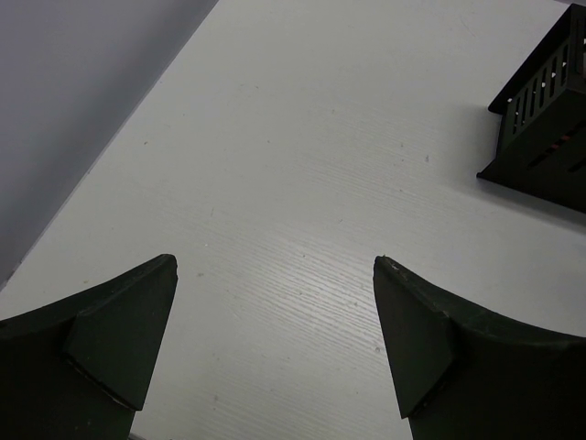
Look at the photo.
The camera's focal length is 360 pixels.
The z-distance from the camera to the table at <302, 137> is 0.396 meters.
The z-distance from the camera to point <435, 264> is 0.343 meters.
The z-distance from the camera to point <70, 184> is 0.391 meters.
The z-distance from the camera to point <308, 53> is 0.450 meters.
